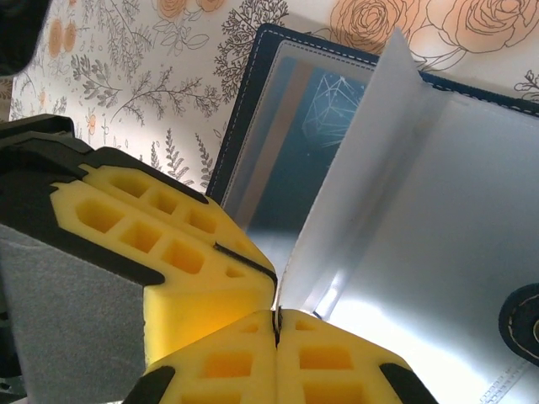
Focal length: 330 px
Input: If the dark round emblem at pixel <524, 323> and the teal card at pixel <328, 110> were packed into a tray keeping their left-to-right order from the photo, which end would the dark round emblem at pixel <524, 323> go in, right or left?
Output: Right
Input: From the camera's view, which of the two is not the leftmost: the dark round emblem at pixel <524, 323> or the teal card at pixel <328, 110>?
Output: The dark round emblem
